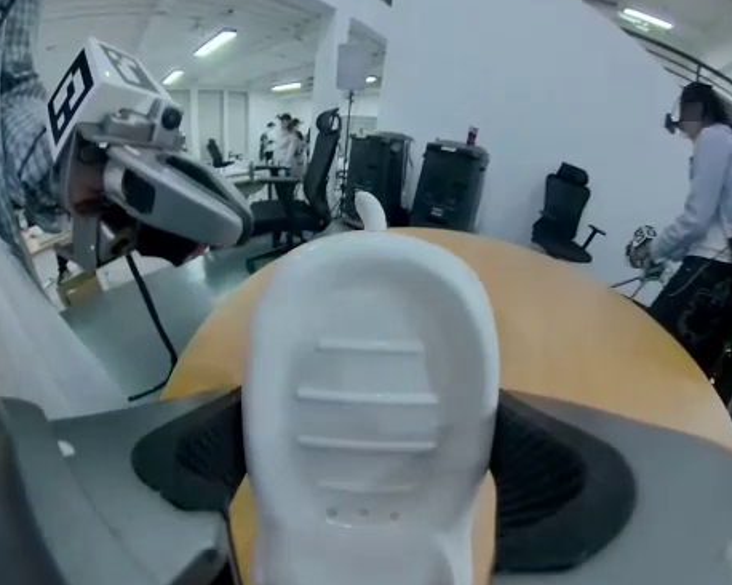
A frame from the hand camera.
(1) camera to pixel <299, 354> distance pls
Report lengths in inches.
Solution: 2.7
(2) Check: pixel <446, 427> nearer than 5 in to camera? Yes or no?
Solution: yes
(3) How far into the scene is pixel <286, 437>, counting from the camera? Report lengths in inches.
Solution: 2.6
(4) Give the depth of pixel <389, 286> relative to the camera. Report lengths in inches.
Solution: 2.7
(5) distance camera pixel <536, 184>
Report lengths in inches.
Solution: 67.5
(6) How far does the camera sit from pixel <432, 55>? Report lengths in inches.
Solution: 66.4
(7) i need the depth for pixel <210, 290>
Report lengths in inches.
Solution: 65.3
